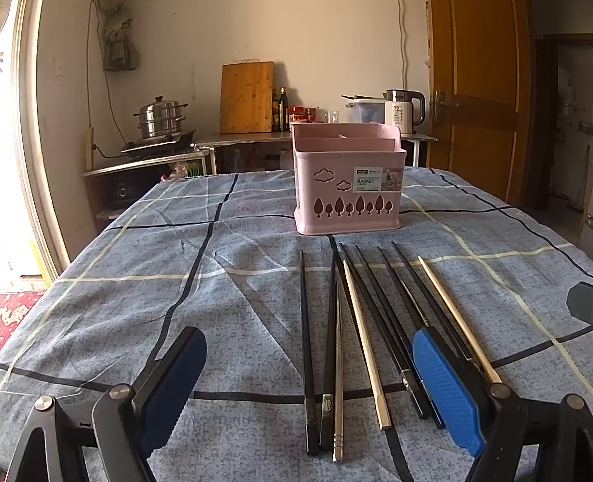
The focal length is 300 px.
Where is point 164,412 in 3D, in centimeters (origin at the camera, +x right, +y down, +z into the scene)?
(-3.9, 4.9, 7.0)

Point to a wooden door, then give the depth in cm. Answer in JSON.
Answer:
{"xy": [474, 69], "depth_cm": 124.7}

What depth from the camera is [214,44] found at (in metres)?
1.47

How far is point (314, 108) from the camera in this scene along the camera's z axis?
1.68 m

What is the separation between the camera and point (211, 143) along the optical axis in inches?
51.46

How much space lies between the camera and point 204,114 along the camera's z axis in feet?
5.42

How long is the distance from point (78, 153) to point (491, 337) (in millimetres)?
1726

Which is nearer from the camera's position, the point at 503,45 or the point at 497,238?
the point at 497,238

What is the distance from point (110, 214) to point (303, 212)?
145.9cm

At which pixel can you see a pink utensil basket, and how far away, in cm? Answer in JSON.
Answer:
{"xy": [347, 180], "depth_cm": 37.3}

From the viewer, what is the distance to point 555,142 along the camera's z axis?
7.302 feet

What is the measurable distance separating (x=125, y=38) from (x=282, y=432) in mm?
2108

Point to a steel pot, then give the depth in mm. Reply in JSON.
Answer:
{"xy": [159, 117], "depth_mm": 1340}

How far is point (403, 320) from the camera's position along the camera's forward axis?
0.770 feet

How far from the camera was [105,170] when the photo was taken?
50.00 inches

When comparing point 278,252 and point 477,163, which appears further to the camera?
point 477,163

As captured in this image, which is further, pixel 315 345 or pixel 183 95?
pixel 183 95

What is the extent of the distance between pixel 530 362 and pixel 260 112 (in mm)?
1713

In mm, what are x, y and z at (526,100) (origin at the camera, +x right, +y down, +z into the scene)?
(1443, -914, 1308)

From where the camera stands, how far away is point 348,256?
1.079 ft

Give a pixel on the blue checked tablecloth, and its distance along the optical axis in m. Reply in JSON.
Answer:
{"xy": [120, 296], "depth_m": 0.274}
